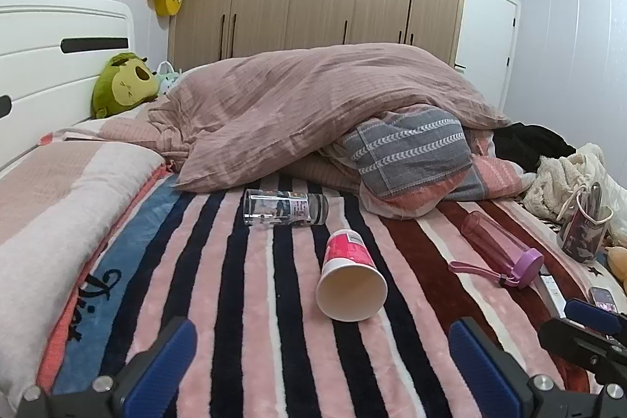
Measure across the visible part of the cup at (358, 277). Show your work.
Actual size ≈ 7.8 cm
Edges: (322, 269), (387, 285)
Size in pixels = √((387 − 322)² + (285 − 269)²) = 67 px
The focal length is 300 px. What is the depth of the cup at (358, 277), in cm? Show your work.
Distance from the camera = focal length × actual size / size in pixels = 300 × 7.8 / 67 = 34.9 cm
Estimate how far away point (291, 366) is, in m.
0.29
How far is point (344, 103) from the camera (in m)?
0.60
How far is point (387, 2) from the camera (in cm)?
168.3
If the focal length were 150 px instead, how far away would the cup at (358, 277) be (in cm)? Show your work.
Distance from the camera = focal length × actual size / size in pixels = 150 × 7.8 / 67 = 17.5 cm
